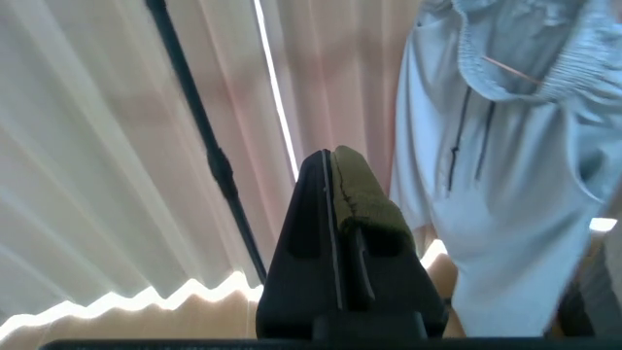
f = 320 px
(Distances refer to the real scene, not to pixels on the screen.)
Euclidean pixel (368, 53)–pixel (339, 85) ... 91 millimeters
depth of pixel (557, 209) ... 437 millimeters
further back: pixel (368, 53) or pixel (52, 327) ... Pixel (52, 327)
